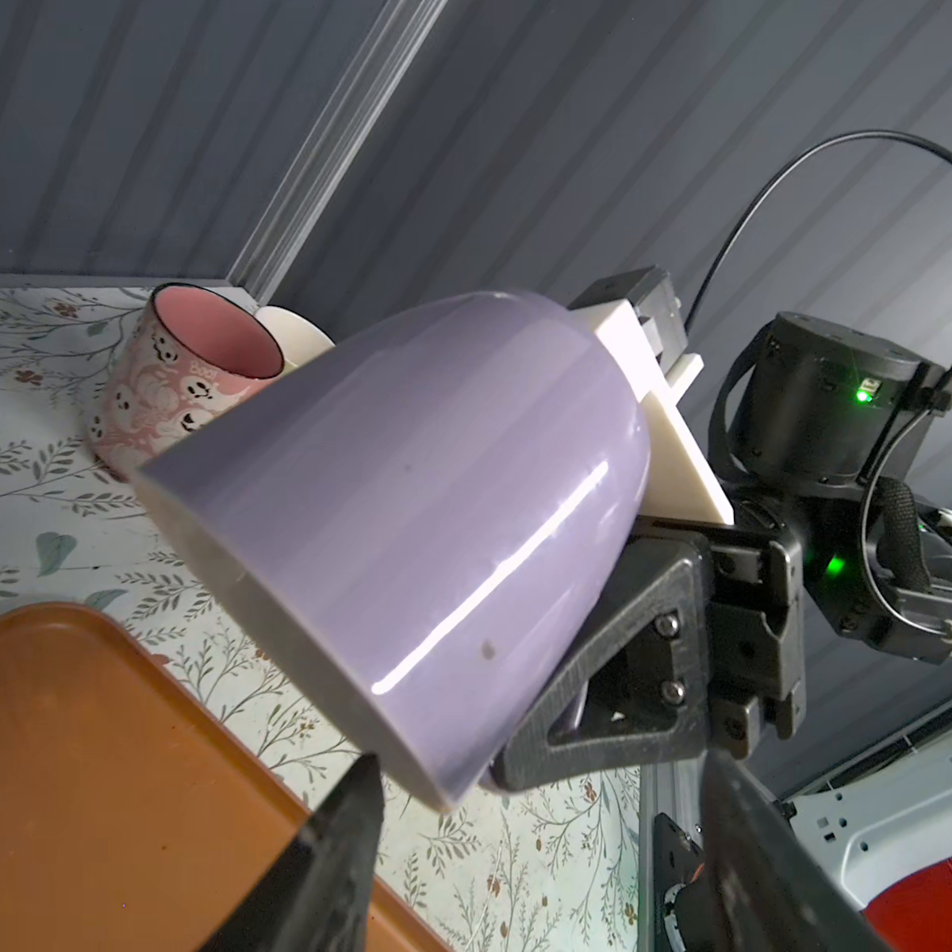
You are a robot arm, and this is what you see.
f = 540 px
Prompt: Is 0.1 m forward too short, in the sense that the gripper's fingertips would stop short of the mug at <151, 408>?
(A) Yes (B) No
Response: A

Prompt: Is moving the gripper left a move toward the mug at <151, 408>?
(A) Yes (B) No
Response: A

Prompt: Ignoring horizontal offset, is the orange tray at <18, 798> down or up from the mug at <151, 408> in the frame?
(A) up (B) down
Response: B

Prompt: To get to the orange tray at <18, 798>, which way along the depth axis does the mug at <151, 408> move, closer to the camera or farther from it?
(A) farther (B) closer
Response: B

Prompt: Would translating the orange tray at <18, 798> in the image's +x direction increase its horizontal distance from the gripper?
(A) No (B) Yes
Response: A

